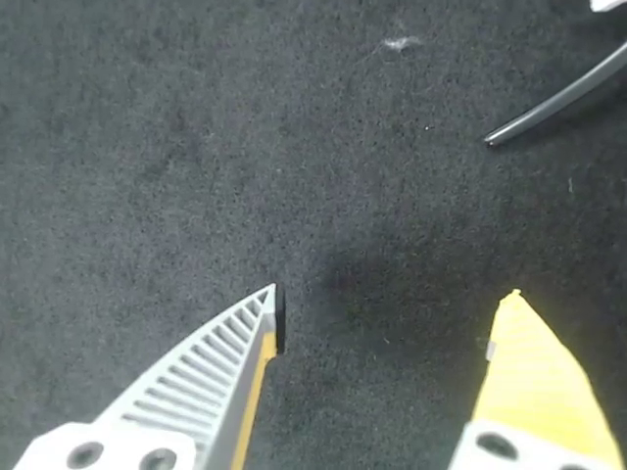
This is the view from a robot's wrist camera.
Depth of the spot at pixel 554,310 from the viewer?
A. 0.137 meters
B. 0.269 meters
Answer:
A. 0.137 meters
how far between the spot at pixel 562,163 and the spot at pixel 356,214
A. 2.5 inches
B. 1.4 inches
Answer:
A. 2.5 inches
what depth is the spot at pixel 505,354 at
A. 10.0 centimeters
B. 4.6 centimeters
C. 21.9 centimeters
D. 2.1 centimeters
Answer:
A. 10.0 centimeters
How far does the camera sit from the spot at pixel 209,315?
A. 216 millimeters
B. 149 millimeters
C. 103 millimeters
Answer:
B. 149 millimeters
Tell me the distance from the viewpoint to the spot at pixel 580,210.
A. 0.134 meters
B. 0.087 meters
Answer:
A. 0.134 meters
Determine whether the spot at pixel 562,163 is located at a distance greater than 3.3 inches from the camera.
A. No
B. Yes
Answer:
B. Yes
